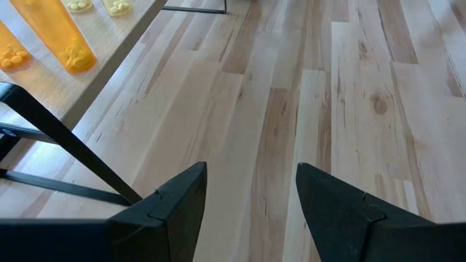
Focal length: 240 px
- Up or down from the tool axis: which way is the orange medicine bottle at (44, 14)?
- It's up.
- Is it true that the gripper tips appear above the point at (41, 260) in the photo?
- Yes.
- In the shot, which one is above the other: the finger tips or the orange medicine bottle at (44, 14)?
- The orange medicine bottle at (44, 14) appears above the finger tips in the shot.
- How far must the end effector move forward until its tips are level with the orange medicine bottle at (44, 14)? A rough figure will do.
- Close to 6 cm.
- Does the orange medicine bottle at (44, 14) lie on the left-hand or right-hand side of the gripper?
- Left.
